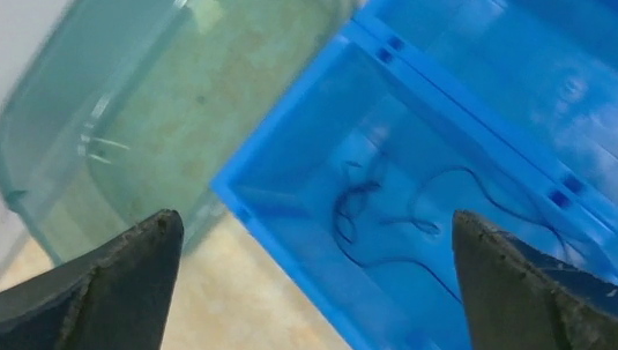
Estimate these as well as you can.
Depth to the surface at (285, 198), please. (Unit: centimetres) about 42.3 centimetres
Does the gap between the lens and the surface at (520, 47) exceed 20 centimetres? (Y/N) Y
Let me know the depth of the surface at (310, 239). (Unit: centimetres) about 38.5 centimetres
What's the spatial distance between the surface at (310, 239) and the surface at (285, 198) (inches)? about 2.1 inches
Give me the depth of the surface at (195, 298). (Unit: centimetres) about 47.6 centimetres
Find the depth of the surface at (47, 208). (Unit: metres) about 0.485 metres
